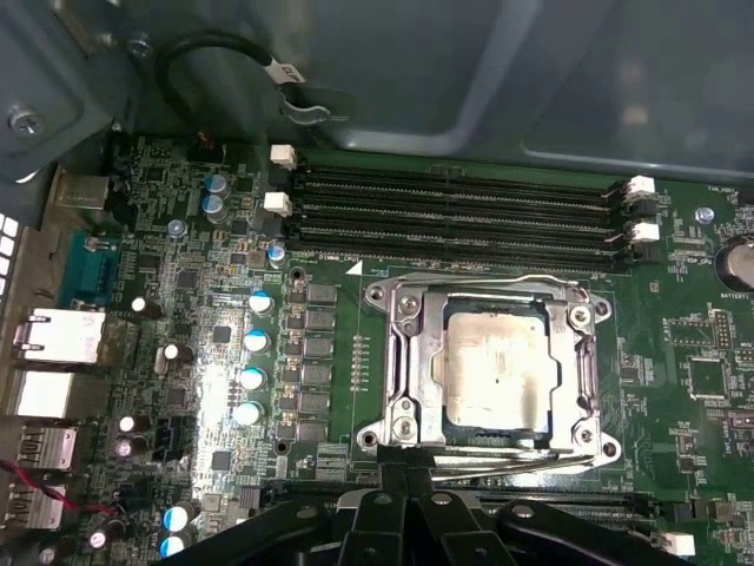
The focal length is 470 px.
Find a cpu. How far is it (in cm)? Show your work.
Pixel: (495, 367)
Opposite edges: (497, 429), (503, 314)
Span in the image = √((503 - 497)² + (429 - 314)²) = 115 px
Real span ≈ 4.4 cm
Depth = focal length × real span / span in the image = 470 × 4.4 / 115 = 18.0 cm
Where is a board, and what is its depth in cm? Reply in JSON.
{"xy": [213, 296], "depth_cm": 18.5}
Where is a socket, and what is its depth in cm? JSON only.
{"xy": [407, 355], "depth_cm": 18.2}
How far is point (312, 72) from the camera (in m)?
0.164
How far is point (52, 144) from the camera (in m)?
0.137
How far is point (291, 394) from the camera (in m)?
0.178
